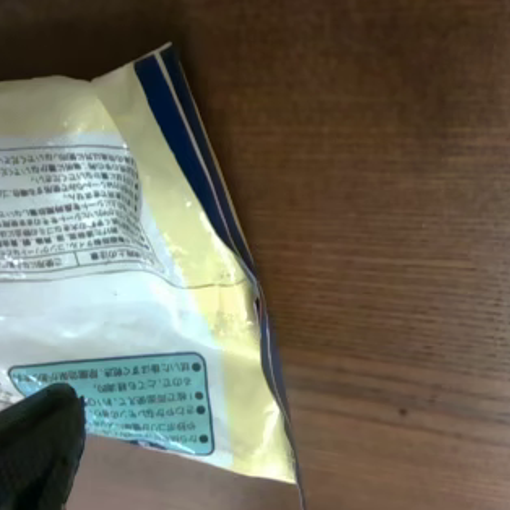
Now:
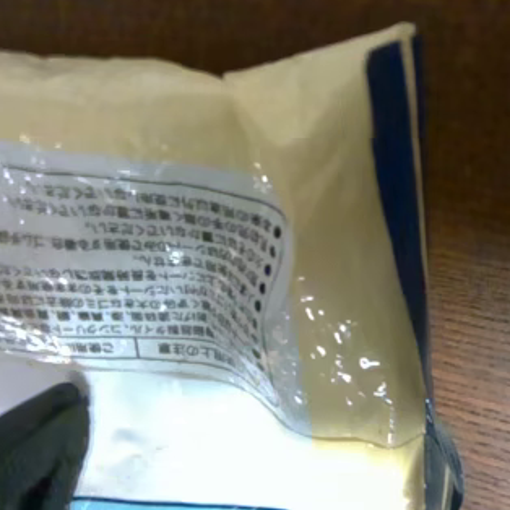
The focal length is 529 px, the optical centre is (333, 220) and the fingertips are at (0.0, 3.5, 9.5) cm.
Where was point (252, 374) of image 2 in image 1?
[150, 259]
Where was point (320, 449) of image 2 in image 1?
[194, 294]
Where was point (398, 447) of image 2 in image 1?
[237, 284]
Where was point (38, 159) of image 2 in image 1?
out of view
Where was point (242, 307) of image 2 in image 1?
[132, 214]
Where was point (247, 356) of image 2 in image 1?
[144, 247]
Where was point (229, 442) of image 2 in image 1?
[148, 313]
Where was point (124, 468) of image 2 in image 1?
[87, 339]
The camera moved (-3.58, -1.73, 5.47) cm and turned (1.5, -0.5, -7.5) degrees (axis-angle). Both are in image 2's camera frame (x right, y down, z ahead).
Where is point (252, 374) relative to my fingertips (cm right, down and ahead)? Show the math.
In image 1: (150, 259)
Lens distortion: small
Corrected for the turn = (150, 259) rotated by (-1.5, 0.5, 7.5) degrees = (150, 249)
Shift in y = 249 − 374 = -125 px
Pixels from centre = 249 − 220 = 29 px
Depth = (focal length × move down − pixels from centre × move ahead) ÷ shift = (529 × (-1.73) − 29 × 5.47) ÷ (-125) = (-915.17 − 158.63) ÷ (-125) = -1073.8 ÷ (-125) = 8.6 cm
Right of the camera = (x − centre x) × depth ÷ focal length = (252 − 333) × 8.6 ÷ 529 = -1.3 cm
Down from the camera = (y − centre y) × depth ÷ focal length = (374 − 220) × 8.6 ÷ 529 = 2.5 cm
From the fingertips = (right, down, depth) − fingertips = (-1.3, 2.5, 8.6) − (0.0, 3.5, 9.5) = (-1.3, -1.0, -0.9) cm
Is that point where the fingertips would close? maybe
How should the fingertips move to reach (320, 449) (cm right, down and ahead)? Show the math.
In image 1: (194, 294)
Lens distortion: small
Corrected for the turn = (194, 294) rotated by (-1.5, 0.5, 7.5) degrees = (189, 289)
Shift in y = 289 − 449 = -160 px
Pixels from centre = 289 − 220 = 69 px
Depth = (focal length × move down − pixels from centre × move ahead) ÷ shift = (529 × (-1.73) − 69 × 5.47) ÷ (-160) = (-915.17 − 377.43) ÷ (-160) = -1292.6 ÷ (-160) = 8.1 cm
Right of the camera = (x − centre x) × depth ÷ focal length = (320 − 333) × 8.1 ÷ 529 = -0.2 cm
Down from the camera = (y − centre y) × depth ÷ focal length = (449 − 220) × 8.1 ÷ 529 = 3.5 cm
From the fingertips = (right, down, depth) − fingertips = (-0.2, 3.5, 8.1) − (0.0, 3.5, 9.5) = (-0.2, 0.0, -1.4) cm
Is that point where the fingertips would close? yes
